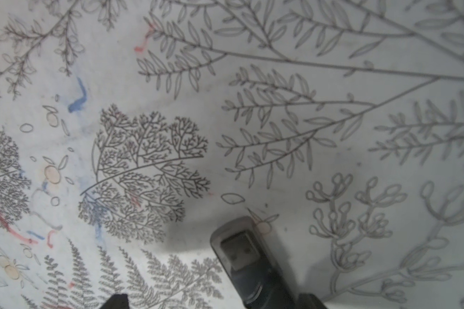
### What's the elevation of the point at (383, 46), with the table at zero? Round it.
~0.00 m.

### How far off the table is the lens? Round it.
~0.09 m.

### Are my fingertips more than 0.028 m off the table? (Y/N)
N.

